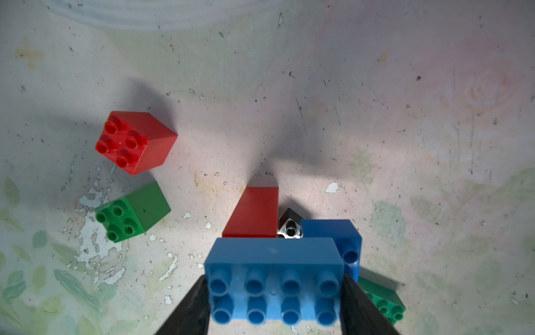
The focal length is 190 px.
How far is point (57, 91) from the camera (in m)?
0.177
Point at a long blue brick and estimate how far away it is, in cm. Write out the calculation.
Position in the image: (272, 278)
Edges: (208, 281), (341, 281)
Size in the image = 341 - 208 = 133 px
Real size: about 5.4 cm
Distance from the camera = focal length * real size / size in the image = 190 * 5.4 / 133 = 7.7 cm
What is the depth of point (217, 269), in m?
0.079
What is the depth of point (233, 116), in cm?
17.1
